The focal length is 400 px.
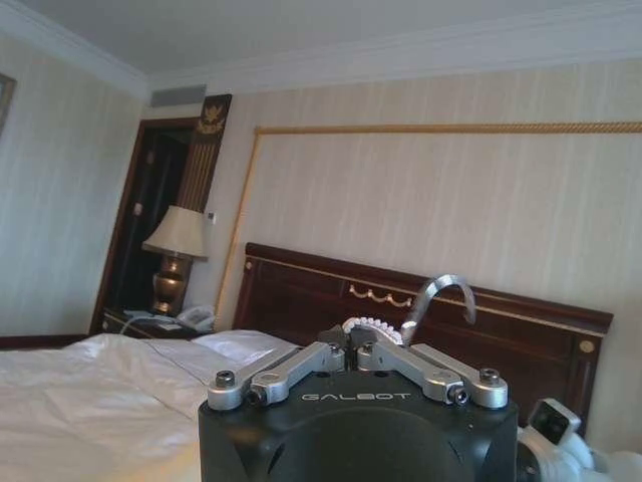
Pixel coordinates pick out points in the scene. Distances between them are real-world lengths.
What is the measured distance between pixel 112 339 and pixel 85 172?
2.281 m

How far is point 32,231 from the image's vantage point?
309.5 centimetres

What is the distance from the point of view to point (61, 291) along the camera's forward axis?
10.942 ft

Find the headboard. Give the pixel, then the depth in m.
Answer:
(321, 291), 2.239 m

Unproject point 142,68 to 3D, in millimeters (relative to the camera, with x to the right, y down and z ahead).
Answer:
(-1589, -1566, 3451)

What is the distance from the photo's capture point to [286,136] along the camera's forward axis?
2641 mm

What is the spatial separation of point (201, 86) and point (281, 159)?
3.897ft

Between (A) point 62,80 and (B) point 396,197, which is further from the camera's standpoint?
(A) point 62,80

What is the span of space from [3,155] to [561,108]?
3.610 metres

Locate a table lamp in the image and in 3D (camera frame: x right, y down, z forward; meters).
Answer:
(175, 256), at (-0.985, 0.067, 2.619)

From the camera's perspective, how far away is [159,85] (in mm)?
3533

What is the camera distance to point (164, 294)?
103.80 inches

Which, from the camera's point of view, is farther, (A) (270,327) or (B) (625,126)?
(A) (270,327)

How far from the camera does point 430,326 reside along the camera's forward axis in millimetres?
1895

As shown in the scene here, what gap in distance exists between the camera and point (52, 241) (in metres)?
3.225

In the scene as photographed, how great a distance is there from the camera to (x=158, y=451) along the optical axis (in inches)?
37.76

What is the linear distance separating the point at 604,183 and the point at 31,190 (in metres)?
3.738

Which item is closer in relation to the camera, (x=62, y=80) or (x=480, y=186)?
(x=480, y=186)

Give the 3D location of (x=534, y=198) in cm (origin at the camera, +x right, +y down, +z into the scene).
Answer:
(96.1, -21.9, 178.9)
